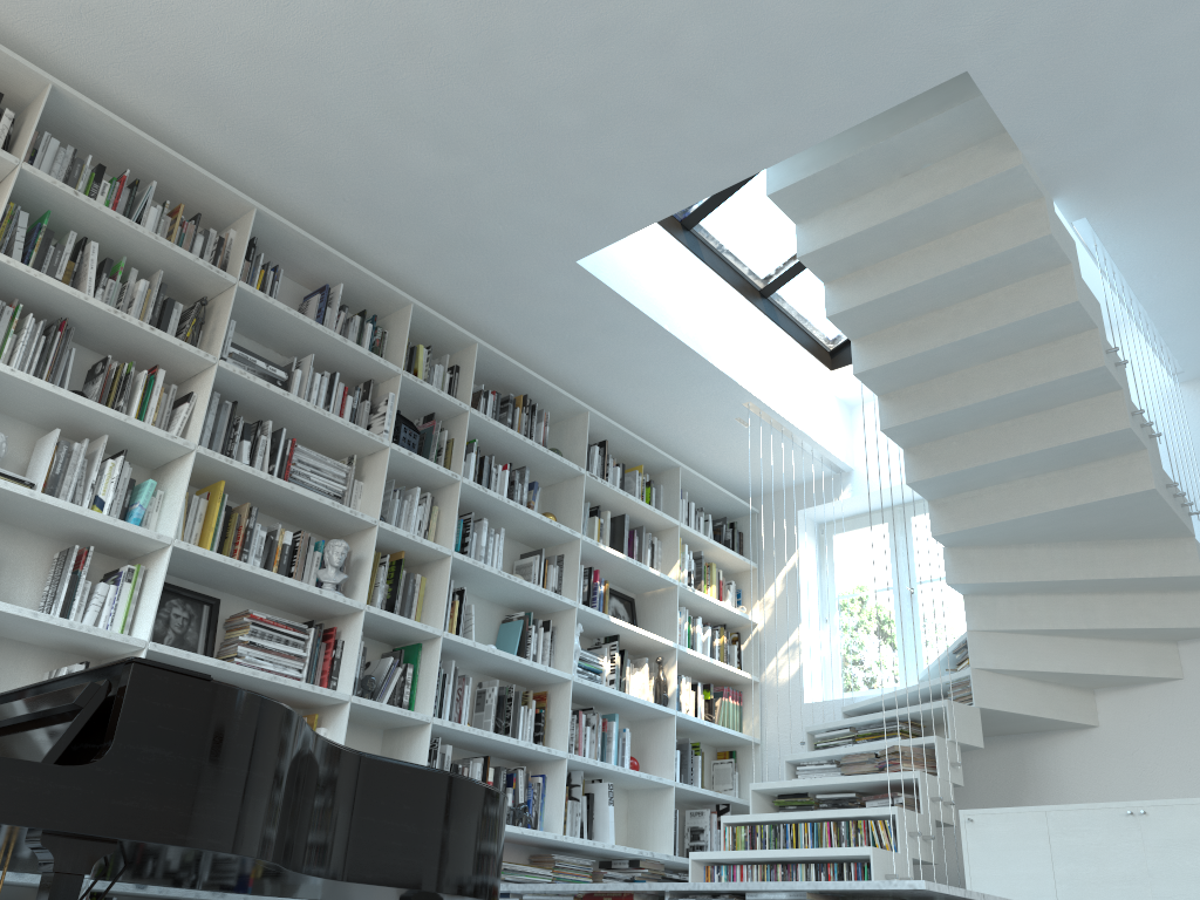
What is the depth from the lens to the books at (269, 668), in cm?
397.7
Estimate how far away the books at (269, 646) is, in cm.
401.4
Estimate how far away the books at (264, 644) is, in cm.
402.2
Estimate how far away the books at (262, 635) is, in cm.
403.8
